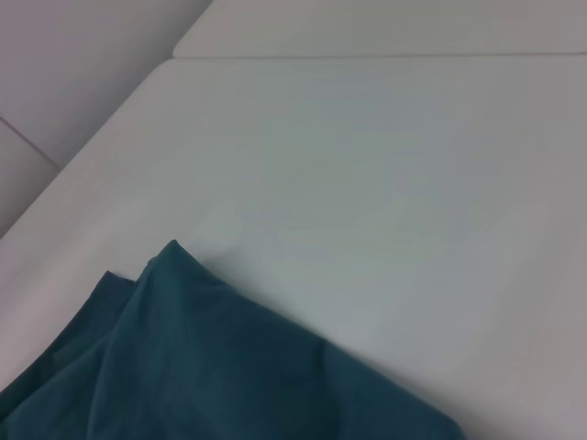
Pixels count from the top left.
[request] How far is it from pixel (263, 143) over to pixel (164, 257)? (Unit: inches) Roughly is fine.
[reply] 5
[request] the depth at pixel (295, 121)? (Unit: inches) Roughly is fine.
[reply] 19
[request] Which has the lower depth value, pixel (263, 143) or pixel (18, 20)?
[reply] pixel (263, 143)
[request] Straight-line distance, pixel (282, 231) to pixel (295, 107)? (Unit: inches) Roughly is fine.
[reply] 6
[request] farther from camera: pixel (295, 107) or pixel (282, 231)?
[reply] pixel (295, 107)
